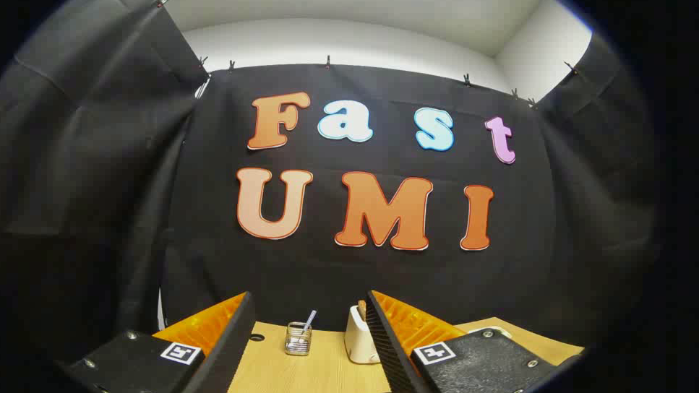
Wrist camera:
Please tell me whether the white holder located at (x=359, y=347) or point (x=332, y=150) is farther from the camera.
Point (x=332, y=150).
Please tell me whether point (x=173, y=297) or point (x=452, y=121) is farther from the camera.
Point (x=452, y=121).
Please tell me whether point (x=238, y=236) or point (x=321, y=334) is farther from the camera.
Point (x=238, y=236).
